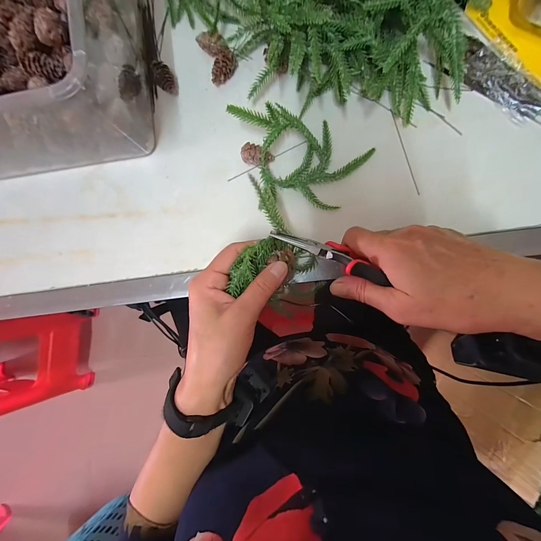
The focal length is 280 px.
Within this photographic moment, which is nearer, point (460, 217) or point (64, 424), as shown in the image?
point (460, 217)

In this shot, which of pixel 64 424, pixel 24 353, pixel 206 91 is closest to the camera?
pixel 206 91

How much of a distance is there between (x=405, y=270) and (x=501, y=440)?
25.62 inches

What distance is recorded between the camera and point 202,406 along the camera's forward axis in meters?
0.222

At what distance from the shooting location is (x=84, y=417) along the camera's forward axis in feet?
5.993

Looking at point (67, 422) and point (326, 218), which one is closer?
point (326, 218)

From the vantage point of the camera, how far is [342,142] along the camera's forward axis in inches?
12.44

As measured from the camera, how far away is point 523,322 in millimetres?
162

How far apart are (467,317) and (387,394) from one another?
0.161m

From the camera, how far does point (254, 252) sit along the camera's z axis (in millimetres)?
231

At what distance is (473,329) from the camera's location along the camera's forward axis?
0.573 feet

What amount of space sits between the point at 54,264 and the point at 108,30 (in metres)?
0.262

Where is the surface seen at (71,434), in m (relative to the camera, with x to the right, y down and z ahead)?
(-1.265, 1.040, 1.772)

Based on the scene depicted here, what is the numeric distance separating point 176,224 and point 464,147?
0.333m

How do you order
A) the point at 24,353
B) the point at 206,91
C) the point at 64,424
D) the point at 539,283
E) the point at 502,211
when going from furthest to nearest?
the point at 64,424, the point at 24,353, the point at 206,91, the point at 502,211, the point at 539,283

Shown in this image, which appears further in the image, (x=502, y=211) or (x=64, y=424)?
(x=64, y=424)

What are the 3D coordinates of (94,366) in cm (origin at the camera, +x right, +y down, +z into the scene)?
(-74.5, 40.3, 117.9)

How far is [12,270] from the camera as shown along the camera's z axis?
13.99 inches

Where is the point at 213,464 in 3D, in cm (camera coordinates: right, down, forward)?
(-5.3, 18.3, 26.3)

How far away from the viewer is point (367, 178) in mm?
319

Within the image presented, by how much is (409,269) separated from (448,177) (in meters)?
0.178

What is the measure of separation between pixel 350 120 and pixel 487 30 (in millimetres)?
166

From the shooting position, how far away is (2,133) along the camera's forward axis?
0.254 meters
